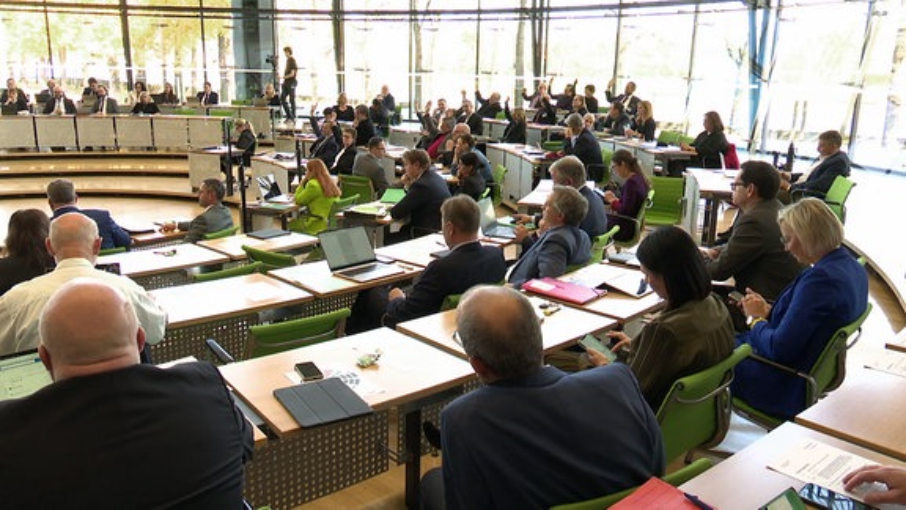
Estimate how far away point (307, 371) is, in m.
2.789
